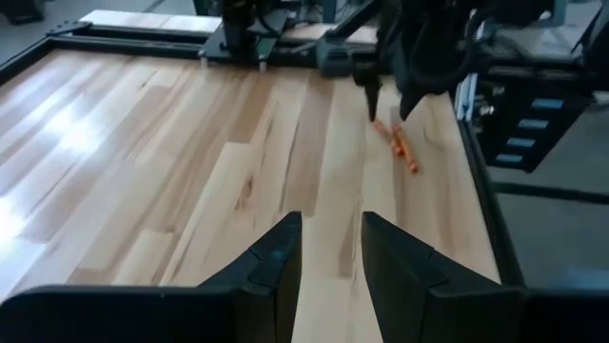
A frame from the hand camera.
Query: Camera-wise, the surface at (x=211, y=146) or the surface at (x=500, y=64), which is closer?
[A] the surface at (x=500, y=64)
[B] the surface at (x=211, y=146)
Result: [B]
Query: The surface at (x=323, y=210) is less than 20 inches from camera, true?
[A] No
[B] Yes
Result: [B]
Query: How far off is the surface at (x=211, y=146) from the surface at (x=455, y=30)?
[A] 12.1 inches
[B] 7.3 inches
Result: [A]
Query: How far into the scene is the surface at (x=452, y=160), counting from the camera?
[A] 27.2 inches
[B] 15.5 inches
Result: [B]
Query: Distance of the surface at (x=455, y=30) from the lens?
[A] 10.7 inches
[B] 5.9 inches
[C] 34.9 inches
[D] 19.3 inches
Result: [A]
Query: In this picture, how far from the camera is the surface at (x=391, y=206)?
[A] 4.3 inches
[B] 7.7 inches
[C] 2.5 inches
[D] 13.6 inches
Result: [D]
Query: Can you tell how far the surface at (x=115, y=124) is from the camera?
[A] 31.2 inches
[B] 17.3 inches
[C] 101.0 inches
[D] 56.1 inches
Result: [B]
